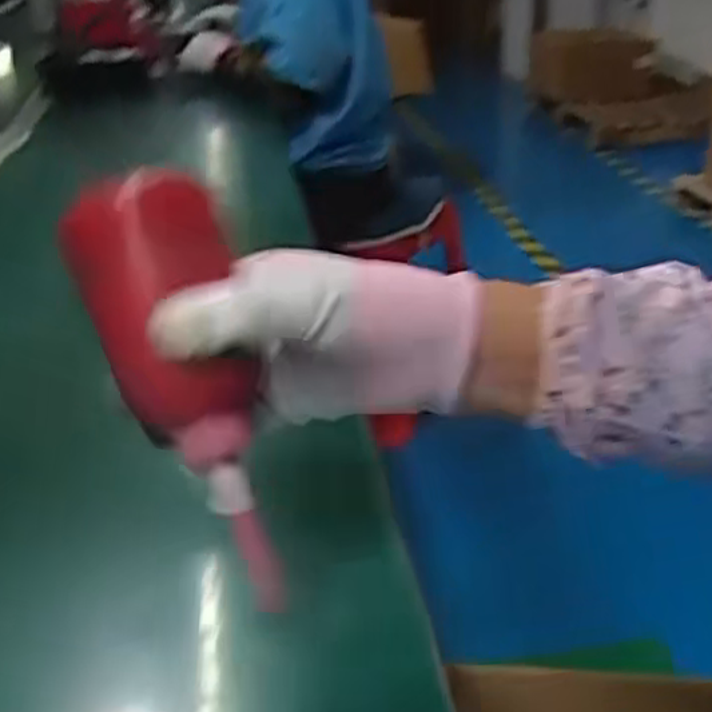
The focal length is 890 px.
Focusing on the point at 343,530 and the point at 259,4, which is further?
the point at 259,4

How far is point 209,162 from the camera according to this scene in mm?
1985

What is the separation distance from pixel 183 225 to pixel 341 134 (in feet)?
4.858

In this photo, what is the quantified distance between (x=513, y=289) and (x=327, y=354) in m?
0.088

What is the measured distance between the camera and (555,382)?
0.377 m

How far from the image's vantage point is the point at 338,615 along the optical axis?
52.5 centimetres

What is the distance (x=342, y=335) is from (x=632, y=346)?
0.397 ft

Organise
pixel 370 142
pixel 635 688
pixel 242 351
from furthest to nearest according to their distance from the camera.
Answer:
1. pixel 370 142
2. pixel 635 688
3. pixel 242 351

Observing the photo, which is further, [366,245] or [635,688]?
[366,245]

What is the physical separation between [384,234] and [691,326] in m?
1.471

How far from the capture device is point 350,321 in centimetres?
35.5

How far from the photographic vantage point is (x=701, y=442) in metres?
0.383

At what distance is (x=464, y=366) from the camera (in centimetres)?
37.3

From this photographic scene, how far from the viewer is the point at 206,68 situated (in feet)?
5.884

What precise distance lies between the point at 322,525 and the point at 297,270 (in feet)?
0.645

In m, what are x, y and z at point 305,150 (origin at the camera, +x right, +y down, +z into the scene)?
(-0.103, -0.420, 1.828)

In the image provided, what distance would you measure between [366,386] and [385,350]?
25 mm

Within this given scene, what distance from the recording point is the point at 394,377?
37.6cm

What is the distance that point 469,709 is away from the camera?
1042 millimetres

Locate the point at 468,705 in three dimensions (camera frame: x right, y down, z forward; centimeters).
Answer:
(13.1, 40.7, 103.9)

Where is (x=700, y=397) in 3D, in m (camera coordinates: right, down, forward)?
(0.146, 0.018, 0.374)

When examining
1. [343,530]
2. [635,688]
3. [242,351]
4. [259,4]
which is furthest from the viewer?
[259,4]

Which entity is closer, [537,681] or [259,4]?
[537,681]
